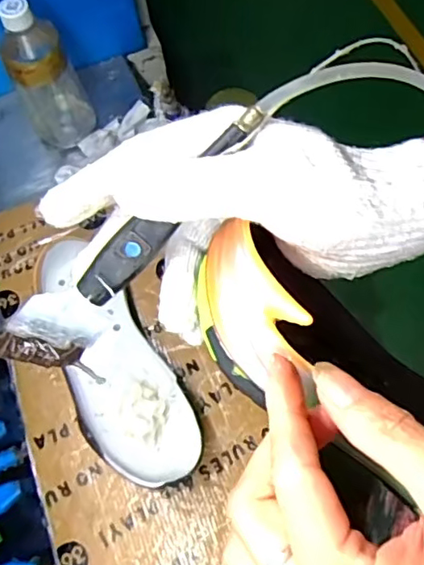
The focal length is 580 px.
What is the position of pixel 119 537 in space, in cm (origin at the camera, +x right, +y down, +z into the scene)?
(-8.2, 22.7, 52.9)

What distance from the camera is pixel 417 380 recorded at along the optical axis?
279 millimetres

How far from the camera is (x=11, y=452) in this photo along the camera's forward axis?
1.991ft

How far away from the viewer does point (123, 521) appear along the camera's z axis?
1.752 feet

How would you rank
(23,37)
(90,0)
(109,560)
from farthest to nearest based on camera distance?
1. (90,0)
2. (23,37)
3. (109,560)

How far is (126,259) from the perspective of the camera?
0.840 feet

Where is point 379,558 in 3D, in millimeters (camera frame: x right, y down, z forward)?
(46, 75, 159)

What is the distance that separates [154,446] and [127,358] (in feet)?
0.288

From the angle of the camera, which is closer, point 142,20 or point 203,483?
point 203,483

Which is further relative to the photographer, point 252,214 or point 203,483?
point 203,483

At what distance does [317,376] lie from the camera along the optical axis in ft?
0.662

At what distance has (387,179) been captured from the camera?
9.51 inches

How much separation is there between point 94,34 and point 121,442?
507 mm

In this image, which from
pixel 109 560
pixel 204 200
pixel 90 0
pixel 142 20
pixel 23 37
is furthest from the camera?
pixel 142 20

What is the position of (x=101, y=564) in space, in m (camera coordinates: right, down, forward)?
(-0.097, 0.247, 0.522)

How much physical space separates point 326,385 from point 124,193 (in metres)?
0.110

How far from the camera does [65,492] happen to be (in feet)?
1.794

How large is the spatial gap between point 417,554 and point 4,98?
728 mm

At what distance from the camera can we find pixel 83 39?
2.394 feet

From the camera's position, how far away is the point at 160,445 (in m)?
0.530

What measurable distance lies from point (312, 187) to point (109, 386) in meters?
0.388

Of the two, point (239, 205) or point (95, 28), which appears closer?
point (239, 205)

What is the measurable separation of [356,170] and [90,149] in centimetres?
49.3
